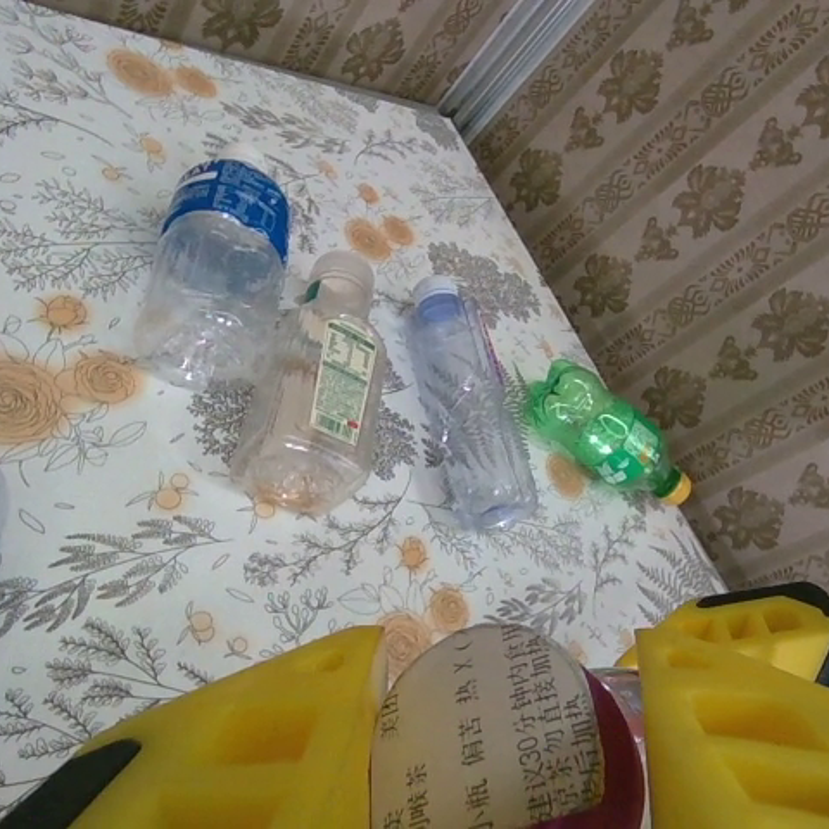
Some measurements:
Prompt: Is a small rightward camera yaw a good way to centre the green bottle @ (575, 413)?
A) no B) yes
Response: B

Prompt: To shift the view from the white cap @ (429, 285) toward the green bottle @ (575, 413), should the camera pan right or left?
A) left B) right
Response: B

